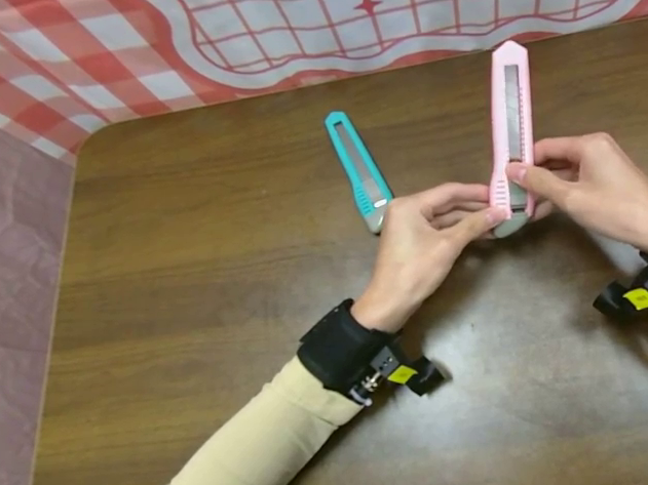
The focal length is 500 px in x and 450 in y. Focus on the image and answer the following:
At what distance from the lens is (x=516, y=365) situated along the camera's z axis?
0.394m

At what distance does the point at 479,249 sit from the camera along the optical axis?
0.437 meters

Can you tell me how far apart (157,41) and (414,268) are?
358mm

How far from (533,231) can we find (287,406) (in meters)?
0.259

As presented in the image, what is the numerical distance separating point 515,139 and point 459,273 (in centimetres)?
15.1

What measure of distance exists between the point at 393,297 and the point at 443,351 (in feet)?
0.356

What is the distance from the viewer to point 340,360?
35.7 cm

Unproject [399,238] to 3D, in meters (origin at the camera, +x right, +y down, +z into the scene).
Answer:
(0.055, -0.003, 0.362)

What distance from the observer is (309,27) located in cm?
48.7

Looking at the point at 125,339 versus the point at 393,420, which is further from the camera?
the point at 125,339

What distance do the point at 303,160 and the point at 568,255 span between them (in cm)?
29.2

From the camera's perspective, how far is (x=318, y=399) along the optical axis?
369 millimetres

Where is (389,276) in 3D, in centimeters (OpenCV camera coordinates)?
(4.7, 2.7, 35.6)

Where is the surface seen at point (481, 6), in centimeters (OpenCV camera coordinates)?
(14.9, -25.3, 45.7)

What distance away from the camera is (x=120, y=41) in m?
0.516

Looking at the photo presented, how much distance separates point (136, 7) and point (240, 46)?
0.090 meters

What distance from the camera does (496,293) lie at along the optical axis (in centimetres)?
42.1

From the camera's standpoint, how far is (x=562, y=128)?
0.443 metres

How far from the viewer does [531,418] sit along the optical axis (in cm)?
37.5
